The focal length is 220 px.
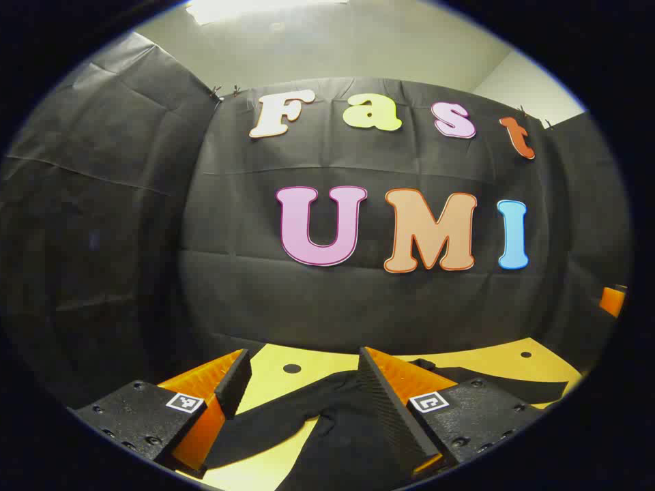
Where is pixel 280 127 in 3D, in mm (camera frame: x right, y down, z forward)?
(-176, -546, 739)

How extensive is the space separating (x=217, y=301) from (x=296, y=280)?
31.5cm

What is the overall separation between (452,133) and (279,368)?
1077mm

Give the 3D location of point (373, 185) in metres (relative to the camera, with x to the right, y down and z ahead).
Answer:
(0.154, -0.224, 0.675)

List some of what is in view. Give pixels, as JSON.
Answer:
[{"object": "yellow table", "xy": [498, 361]}, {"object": "dark garment", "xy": [341, 429]}]

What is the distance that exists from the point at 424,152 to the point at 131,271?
3.526ft

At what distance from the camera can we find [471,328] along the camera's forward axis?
0.59m

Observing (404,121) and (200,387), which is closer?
(200,387)

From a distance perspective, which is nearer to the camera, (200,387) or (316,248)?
(200,387)

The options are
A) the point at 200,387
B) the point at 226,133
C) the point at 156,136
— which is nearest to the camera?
the point at 200,387

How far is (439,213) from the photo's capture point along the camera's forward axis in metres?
0.63

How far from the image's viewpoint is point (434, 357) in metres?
0.58

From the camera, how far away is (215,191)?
0.74 metres

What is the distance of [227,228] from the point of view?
715mm

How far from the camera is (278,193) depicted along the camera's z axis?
711 millimetres

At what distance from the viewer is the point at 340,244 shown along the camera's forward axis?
2.212ft

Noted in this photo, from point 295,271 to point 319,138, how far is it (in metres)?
0.55

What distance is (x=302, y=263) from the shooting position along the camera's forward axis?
68.0cm
